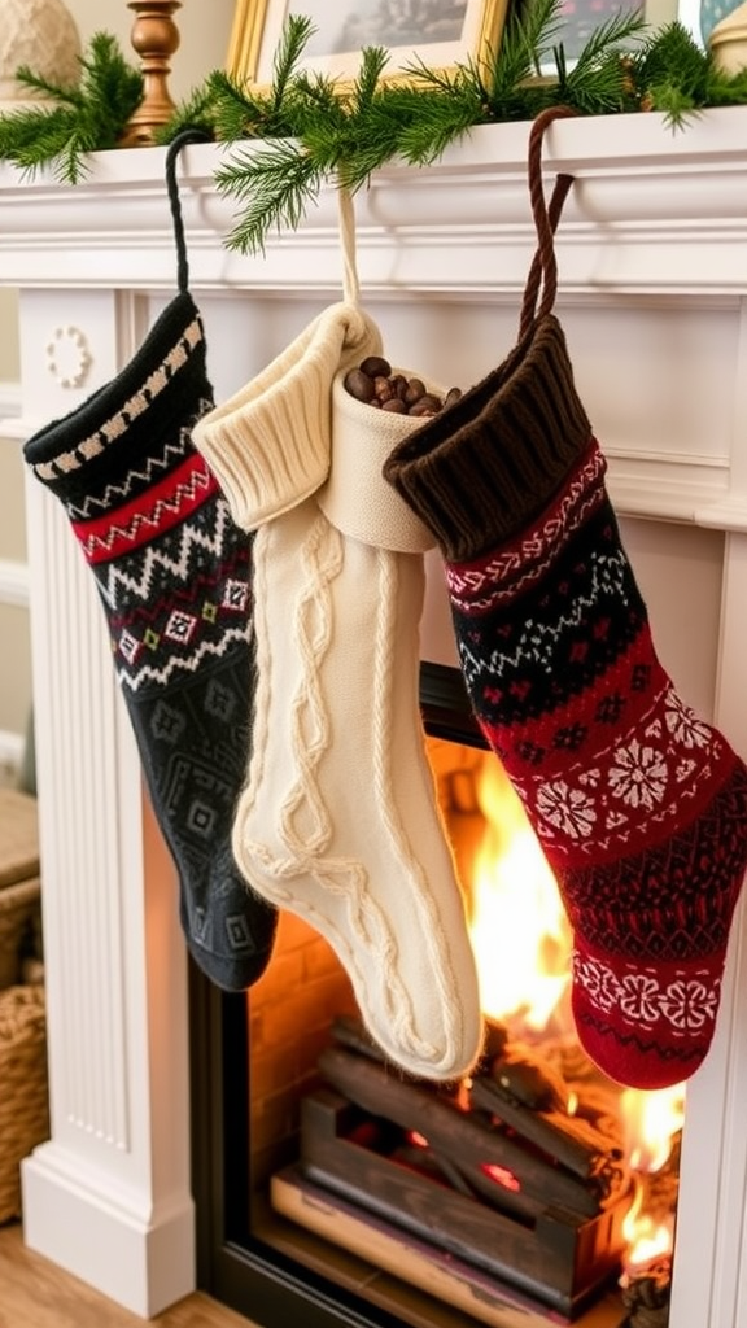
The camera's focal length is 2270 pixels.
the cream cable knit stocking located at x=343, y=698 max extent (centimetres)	46
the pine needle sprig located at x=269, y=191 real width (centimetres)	6
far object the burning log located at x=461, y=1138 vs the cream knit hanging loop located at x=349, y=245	burning log
